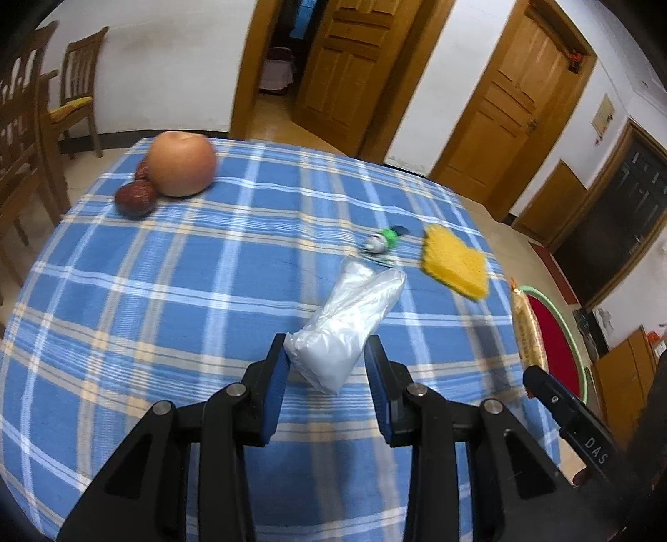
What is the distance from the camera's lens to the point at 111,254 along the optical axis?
156mm

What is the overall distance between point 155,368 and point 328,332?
0.370 feet

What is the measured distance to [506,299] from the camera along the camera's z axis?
0.26 meters

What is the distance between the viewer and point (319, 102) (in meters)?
1.68

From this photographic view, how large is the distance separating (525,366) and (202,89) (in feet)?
5.41

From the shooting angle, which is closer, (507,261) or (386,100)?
(386,100)

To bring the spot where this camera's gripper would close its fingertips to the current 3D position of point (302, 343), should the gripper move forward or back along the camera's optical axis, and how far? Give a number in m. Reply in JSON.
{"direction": "back", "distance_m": 0.032}

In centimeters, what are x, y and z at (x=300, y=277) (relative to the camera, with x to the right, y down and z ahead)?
(-2.4, 0.1, 19.9)

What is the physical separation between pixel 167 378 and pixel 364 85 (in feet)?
6.12

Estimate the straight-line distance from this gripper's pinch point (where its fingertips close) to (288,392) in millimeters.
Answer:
45

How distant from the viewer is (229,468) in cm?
4.3

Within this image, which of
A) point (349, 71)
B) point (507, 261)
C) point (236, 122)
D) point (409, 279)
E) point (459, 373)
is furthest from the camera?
point (507, 261)

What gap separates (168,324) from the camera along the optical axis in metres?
0.14

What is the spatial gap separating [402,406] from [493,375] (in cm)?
18.1

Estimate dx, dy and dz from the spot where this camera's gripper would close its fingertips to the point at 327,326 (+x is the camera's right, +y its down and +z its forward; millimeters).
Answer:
(-1, -14, -25)

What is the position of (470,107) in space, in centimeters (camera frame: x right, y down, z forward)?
(88.5, -106.6, 118.4)

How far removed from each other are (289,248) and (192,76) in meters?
1.48

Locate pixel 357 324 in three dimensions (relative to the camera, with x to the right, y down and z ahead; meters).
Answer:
(0.012, 0.021, 0.111)

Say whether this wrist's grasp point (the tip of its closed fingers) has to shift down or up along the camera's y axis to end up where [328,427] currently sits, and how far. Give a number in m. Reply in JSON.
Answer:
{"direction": "down", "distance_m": 0.055}

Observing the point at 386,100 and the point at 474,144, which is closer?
the point at 386,100

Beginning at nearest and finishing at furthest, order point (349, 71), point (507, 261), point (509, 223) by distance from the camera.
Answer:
point (349, 71), point (507, 261), point (509, 223)

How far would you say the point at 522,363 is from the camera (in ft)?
0.50

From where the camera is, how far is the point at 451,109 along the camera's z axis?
1.21 m

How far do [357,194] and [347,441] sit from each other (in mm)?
263

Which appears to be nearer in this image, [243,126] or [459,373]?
[459,373]

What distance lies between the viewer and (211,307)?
162 millimetres

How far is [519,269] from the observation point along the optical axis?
1527mm
